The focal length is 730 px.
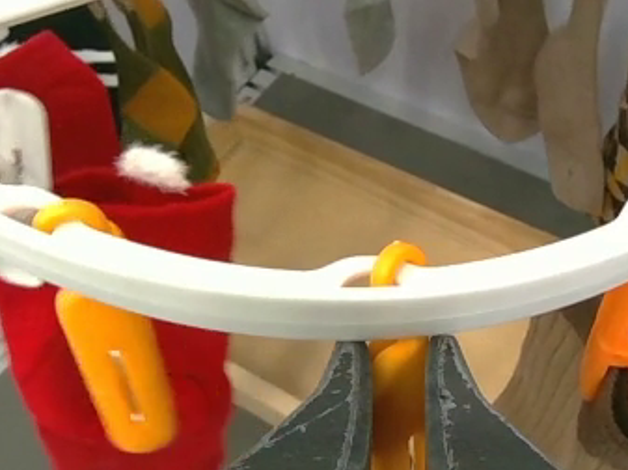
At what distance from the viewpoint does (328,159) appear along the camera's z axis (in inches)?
27.54

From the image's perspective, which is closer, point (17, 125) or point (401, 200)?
point (17, 125)

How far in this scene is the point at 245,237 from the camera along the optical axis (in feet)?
2.241

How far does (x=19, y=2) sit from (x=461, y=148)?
1.938 ft

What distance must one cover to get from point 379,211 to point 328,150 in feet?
0.255

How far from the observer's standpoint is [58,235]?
0.134 m

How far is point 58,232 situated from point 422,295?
0.064m

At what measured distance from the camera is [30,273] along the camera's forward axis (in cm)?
13.8

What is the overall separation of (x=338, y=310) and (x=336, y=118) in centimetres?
65.3

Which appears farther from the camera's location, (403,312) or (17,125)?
(17,125)

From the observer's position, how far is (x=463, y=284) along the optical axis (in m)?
0.125

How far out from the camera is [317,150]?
0.705m

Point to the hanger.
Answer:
[500, 288]

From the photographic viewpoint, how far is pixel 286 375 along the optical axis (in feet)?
1.988

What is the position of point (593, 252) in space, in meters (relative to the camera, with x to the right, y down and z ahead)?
(0.051, 0.003, 0.127)

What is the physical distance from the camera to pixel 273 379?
0.605m

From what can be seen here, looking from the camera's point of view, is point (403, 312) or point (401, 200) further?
point (401, 200)

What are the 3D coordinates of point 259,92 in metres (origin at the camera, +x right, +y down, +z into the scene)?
(-0.055, -0.152, 0.802)
